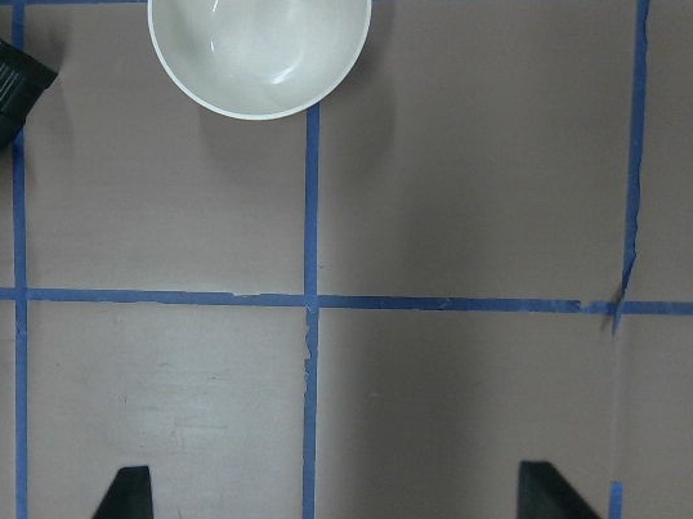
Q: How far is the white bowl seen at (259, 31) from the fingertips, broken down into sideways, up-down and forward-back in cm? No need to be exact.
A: 3cm left; 20cm up; 32cm forward
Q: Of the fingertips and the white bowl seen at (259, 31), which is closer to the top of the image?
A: the white bowl seen at (259, 31)
